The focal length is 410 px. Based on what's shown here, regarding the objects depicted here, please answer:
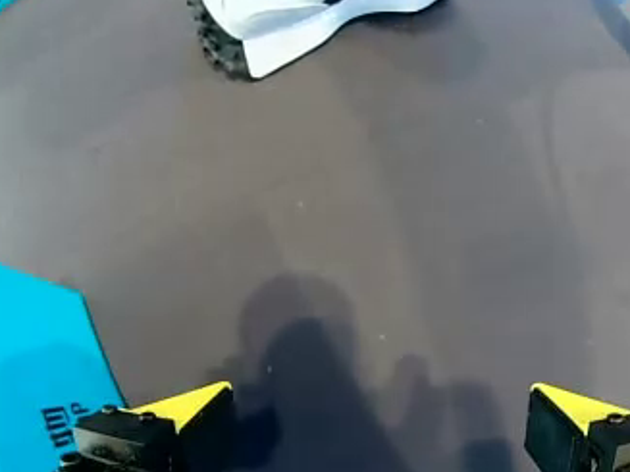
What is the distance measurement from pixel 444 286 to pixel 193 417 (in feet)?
0.666

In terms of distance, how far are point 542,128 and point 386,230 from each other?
16.5 cm

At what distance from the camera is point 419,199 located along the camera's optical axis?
0.272 metres

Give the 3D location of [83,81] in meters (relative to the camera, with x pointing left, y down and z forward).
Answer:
(0.212, -0.133, 0.303)

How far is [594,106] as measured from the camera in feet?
0.982

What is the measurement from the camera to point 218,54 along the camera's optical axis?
0.943 feet

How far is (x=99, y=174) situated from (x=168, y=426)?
0.256 m

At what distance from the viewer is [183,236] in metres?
0.265

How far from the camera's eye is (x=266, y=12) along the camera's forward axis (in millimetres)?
250

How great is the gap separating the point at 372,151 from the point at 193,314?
0.541ft

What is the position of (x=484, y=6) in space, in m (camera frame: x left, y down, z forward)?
(-0.157, -0.228, 0.329)

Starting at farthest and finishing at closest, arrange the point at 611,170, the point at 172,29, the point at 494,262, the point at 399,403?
the point at 172,29, the point at 611,170, the point at 494,262, the point at 399,403

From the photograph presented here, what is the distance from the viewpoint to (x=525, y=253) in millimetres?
262

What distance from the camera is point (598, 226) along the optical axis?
267 millimetres

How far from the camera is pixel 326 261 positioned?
0.855ft

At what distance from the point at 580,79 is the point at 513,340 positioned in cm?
26.0

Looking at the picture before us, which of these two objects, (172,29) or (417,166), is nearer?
(417,166)

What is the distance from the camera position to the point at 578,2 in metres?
0.342

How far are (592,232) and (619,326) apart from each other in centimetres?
8.0

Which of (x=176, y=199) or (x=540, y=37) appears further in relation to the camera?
(x=540, y=37)

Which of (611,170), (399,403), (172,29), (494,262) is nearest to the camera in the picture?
(399,403)

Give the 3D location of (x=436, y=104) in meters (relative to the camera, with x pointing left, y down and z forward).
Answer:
(-0.092, -0.102, 0.294)

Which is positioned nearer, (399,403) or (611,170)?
(399,403)
